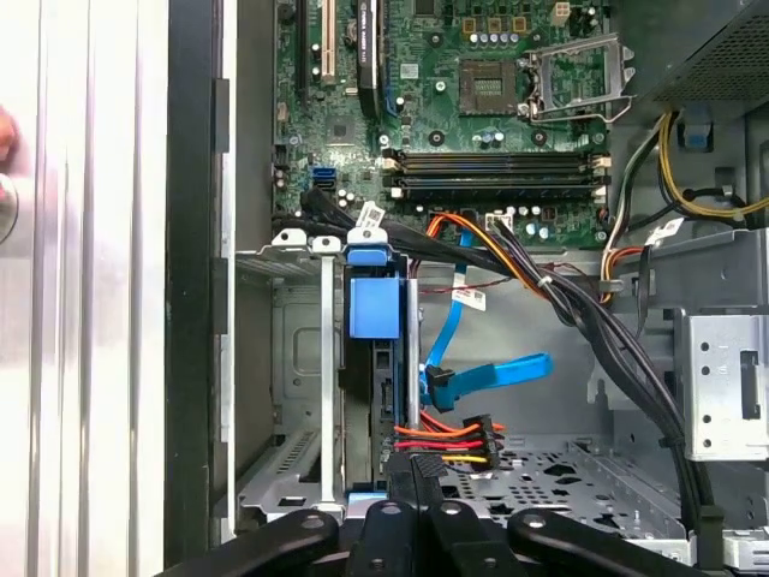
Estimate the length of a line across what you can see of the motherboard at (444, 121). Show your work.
True size ≈ 24.3 cm
Endpoints: (276, 118), (608, 124)
Size in the image = √((608 − 276)² + (124 − 118)²) = 332 px
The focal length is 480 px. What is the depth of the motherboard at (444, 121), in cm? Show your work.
Depth = focal length × true size / size in the image = 480 × 24.3 / 332 = 35.1 cm
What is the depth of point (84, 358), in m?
0.371
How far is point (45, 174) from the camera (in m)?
0.378
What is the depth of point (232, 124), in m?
0.200
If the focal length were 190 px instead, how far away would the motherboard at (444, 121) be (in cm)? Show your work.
Depth = focal length × true size / size in the image = 190 × 24.3 / 332 = 13.9 cm
